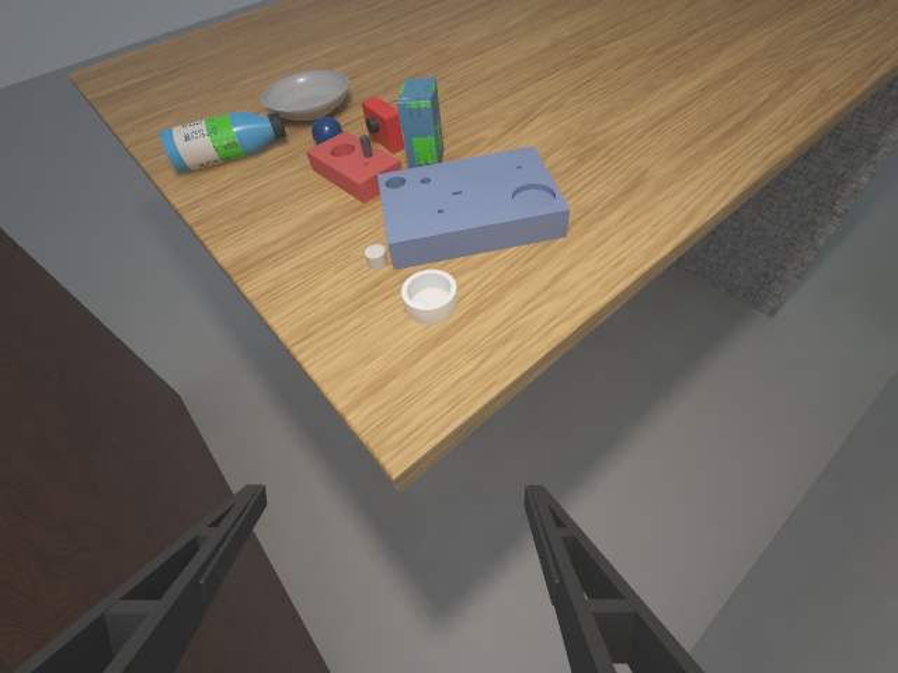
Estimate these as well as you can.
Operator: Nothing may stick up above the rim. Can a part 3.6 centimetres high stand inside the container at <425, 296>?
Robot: no
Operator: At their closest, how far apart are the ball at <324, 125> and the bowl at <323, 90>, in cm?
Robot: 3.6
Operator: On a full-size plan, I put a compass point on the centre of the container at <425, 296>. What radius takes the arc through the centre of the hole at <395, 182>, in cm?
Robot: 15.3
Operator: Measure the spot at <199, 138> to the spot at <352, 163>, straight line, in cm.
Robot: 20.7
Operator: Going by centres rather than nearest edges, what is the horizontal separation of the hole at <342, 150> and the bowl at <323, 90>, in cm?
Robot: 18.2
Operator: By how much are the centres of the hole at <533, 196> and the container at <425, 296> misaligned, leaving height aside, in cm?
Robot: 14.7
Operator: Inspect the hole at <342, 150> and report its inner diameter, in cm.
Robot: 3.0
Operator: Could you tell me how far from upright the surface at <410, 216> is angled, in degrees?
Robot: 90
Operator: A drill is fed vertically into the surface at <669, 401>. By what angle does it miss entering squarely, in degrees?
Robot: 0
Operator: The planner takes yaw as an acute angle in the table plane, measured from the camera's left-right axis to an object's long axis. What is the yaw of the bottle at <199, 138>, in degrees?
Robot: 18
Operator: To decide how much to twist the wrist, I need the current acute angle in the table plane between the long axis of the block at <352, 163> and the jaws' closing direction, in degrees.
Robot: 47
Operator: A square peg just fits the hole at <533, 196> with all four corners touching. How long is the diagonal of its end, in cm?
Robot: 4.3
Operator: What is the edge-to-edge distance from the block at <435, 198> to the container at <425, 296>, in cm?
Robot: 3.2
